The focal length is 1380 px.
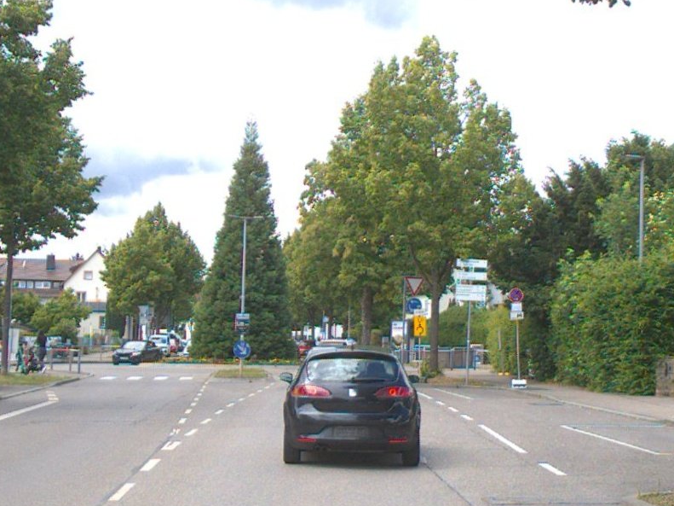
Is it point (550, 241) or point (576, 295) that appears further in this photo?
point (550, 241)

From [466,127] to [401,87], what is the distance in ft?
9.67

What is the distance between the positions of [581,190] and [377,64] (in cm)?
854

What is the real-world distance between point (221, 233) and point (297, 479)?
58.5m

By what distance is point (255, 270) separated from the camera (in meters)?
72.3

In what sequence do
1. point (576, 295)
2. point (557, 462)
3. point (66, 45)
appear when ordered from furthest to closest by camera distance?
point (576, 295)
point (66, 45)
point (557, 462)

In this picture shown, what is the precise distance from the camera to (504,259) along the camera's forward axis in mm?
47111

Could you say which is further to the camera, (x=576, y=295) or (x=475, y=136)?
(x=475, y=136)

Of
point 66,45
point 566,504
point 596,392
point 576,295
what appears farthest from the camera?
point 576,295

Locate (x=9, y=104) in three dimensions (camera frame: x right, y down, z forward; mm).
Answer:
(-7105, -3072, 30038)

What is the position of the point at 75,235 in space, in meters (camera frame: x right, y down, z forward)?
(-8.90, -0.55, 46.87)

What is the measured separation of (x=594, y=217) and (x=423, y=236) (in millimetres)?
6787

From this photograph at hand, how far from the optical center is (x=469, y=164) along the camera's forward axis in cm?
4815

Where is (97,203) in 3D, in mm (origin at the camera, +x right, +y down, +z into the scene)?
(-8224, -1618, 47293)

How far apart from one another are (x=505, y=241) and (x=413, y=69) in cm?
660

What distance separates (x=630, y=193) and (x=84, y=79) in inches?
675

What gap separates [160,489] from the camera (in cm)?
1411

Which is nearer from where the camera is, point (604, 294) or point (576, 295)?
point (604, 294)

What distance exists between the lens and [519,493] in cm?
1400

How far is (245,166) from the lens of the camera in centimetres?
7370

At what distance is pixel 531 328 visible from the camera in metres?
48.1

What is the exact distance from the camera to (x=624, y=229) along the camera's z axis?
3948cm

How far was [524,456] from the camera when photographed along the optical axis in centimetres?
1841
